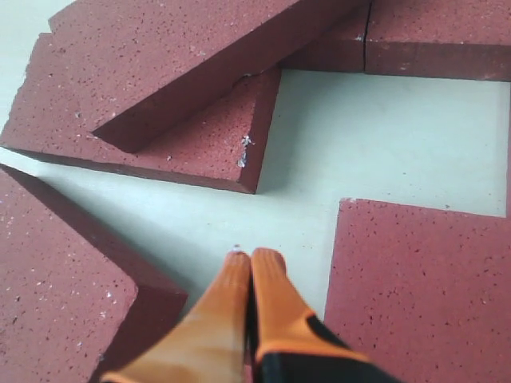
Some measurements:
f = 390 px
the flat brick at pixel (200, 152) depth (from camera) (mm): 308
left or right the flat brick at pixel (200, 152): left
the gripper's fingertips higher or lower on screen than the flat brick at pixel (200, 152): lower
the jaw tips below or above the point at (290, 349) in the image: above
